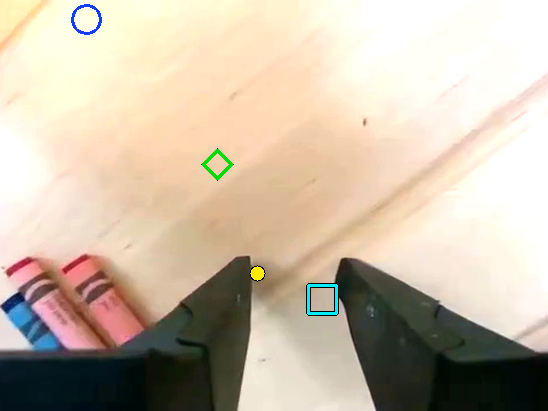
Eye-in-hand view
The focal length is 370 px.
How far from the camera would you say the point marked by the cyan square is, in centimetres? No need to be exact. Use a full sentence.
The range from the camera to the point marked by the cyan square is 11 cm.
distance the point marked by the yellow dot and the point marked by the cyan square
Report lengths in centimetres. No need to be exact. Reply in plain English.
Straight-line distance, the point marked by the yellow dot to the point marked by the cyan square: 2 cm.
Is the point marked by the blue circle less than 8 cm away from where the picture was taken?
no
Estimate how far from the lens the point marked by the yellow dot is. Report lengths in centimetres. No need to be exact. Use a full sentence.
The depth of the point marked by the yellow dot is 11 cm.
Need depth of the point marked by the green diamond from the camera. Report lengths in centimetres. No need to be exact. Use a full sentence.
The point marked by the green diamond has a depth from the camera of 11 cm.
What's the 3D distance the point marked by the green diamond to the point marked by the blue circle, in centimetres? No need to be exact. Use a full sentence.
Measured point to point, the point marked by the green diamond and the point marked by the blue circle are 5 cm apart.
